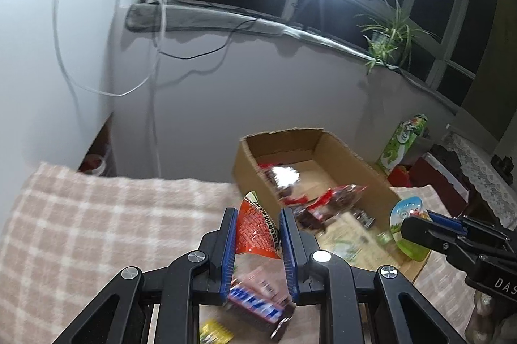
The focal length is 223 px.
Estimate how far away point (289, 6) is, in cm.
113.2
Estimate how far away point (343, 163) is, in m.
0.344
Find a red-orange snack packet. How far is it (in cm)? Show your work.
Location: (257, 231)
Endpoints: (236, 225), (273, 225)
Apparent size = 273 − 236 = 37 px
Real size ≈ 1.9 cm
Distance = focal length × real size / apparent size = 223 × 1.9 / 37 = 11.5 cm
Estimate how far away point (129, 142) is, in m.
0.660
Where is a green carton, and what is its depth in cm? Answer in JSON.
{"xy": [404, 142], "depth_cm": 83.4}
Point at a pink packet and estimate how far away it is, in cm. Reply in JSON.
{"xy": [263, 282], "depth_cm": 20.0}
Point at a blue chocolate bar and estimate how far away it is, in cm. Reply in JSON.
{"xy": [256, 305], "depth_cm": 16.3}
